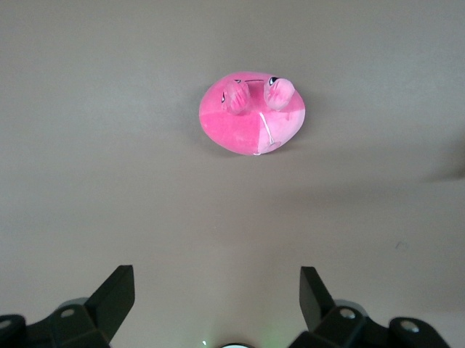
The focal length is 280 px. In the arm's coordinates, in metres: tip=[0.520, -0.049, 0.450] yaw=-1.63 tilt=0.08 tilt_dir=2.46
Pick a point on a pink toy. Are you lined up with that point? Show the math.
Pink toy: at (252, 112)
Spot straight below the gripper: (239, 173)
Gap right in the picture ≈ 0.027 m
Gap up in the picture ≈ 0.120 m
Picture right, in the arm's axes = (cos(yaw), sin(yaw)) = (cos(-1.63), sin(-1.63)) = (-0.059, -0.998)
Picture up, in the arm's axes = (-sin(yaw), cos(yaw)) = (0.998, -0.059)
Move = gap right · picture right + gap up · picture up = 0.027 · (-0.059, -0.998) + 0.120 · (0.998, -0.059) = (0.118, -0.034) m
Goal = tip + move = (0.520, -0.049) + (0.118, -0.034) = (0.638, -0.083) m
Length of the move = √(0.118² + (-0.034)²) = 0.123 m
Lined up (within 0.02 m)? 0.123 ≥ 0.02, so no
